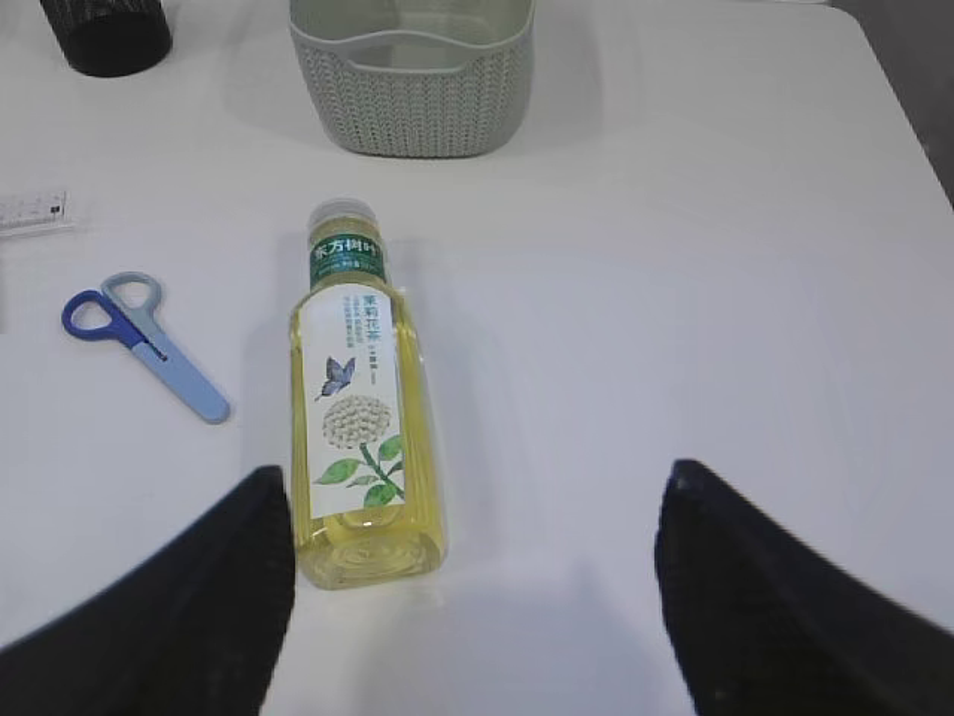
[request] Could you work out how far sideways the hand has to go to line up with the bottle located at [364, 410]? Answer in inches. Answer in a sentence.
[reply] The left-right offset of the bottle located at [364, 410] with respect to the end effector is 1.7 inches to the left.
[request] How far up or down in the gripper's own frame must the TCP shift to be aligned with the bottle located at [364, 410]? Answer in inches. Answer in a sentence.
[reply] In the gripper frame, the vertical correction needed to align with the bottle located at [364, 410] is 3.5 inches down.
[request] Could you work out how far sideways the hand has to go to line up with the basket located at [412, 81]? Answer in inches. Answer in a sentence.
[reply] The left-right offset of the basket located at [412, 81] with respect to the end effector is 1.2 inches to the left.
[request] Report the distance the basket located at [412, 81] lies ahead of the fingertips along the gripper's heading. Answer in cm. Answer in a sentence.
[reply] Along the gripper's pointing direction, the basket located at [412, 81] lies ahead of the fingertips by 36.3 centimeters.
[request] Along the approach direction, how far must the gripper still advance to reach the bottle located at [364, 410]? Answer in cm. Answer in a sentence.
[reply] In the gripper's forward direction, the gap from the tips to the bottle located at [364, 410] measures 17.2 centimeters.
